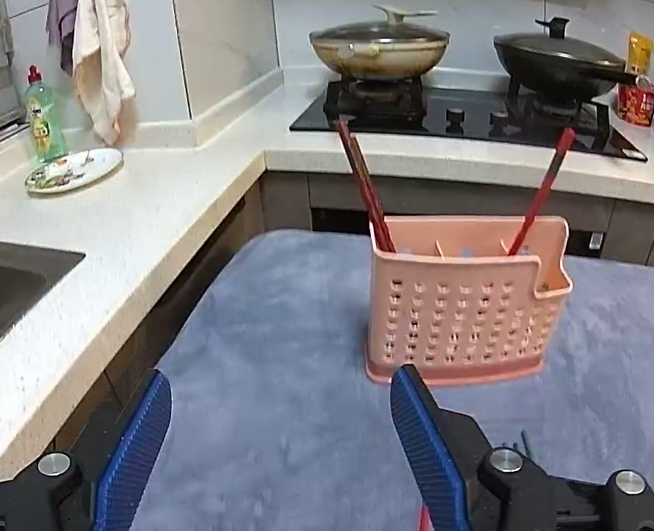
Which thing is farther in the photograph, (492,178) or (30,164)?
(30,164)

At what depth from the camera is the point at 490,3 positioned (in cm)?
104.7

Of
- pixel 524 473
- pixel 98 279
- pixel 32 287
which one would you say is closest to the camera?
pixel 524 473

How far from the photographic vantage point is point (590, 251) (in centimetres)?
79.3

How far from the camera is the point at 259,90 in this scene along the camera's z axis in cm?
110.0

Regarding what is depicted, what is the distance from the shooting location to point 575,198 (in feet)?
2.413

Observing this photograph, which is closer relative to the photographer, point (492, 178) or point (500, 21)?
point (492, 178)

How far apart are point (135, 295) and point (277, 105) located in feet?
2.446

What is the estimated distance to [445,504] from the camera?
2.84 inches

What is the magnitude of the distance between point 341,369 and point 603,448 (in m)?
0.274

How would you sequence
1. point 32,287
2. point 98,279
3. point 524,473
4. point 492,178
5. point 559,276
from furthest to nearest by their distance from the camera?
point 492,178 > point 32,287 > point 98,279 > point 559,276 > point 524,473

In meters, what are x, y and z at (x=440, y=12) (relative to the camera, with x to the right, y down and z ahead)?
(0.335, -0.703, 1.097)

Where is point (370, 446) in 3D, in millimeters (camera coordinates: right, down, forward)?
(40, 154, 362)

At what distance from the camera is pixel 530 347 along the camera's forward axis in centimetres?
40.1

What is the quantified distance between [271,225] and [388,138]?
29.1cm

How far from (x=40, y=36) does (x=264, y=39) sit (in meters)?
0.612

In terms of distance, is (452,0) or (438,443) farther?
(452,0)

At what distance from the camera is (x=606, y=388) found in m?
0.393

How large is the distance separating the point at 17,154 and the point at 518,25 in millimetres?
1353

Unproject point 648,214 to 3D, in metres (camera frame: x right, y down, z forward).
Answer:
(0.634, -0.093, 0.713)

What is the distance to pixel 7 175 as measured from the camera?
2.667 feet

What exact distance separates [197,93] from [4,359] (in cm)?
63.7

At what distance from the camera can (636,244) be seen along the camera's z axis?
0.754 m
